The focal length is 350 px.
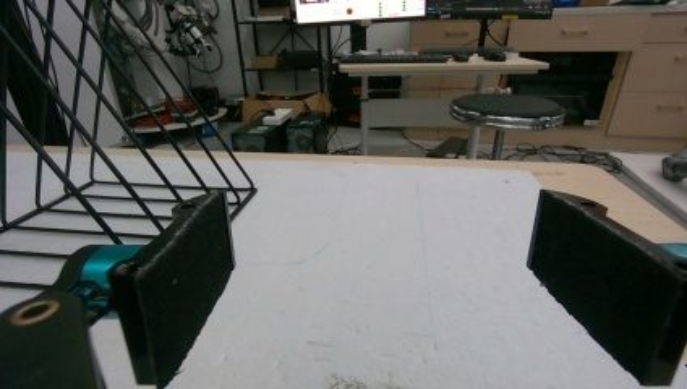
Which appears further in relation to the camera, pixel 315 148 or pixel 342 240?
pixel 315 148

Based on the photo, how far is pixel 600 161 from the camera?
206.0 cm

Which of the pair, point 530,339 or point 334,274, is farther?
point 334,274

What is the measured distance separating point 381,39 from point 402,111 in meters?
1.24

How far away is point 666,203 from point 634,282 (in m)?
2.08

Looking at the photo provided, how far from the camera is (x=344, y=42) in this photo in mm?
2958

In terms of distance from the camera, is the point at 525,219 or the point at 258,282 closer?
the point at 258,282

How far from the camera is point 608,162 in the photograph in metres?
2.05

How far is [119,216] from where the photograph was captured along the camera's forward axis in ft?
1.04

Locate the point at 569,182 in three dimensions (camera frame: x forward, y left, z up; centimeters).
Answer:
(40.2, -26.1, 1.4)

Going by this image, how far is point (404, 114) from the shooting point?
1.81m

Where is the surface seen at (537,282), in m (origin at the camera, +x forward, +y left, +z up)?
(0.225, -0.125, -0.057)

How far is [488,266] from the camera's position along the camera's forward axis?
0.24 meters

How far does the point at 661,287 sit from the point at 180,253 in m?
0.09

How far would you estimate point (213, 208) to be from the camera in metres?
0.09

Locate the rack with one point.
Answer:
(96, 146)

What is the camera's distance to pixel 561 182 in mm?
402

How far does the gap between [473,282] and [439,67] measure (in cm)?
123.0
